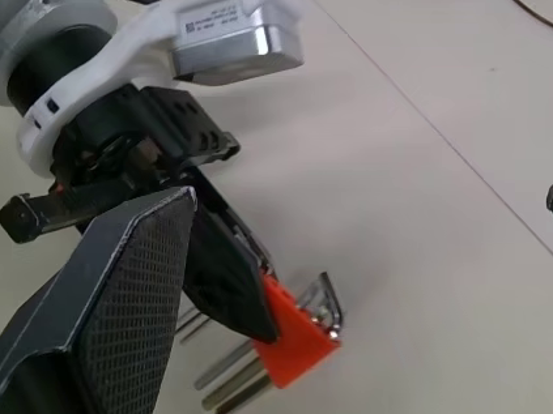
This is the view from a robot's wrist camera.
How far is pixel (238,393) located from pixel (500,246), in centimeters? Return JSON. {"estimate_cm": 21.9}
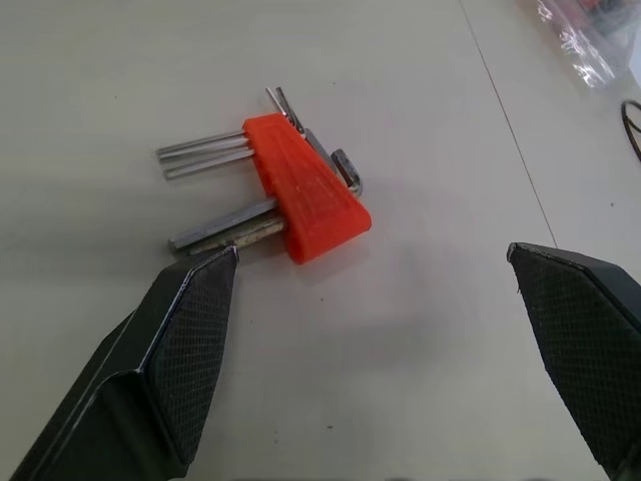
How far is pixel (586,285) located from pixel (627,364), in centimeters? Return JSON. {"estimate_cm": 1.5}
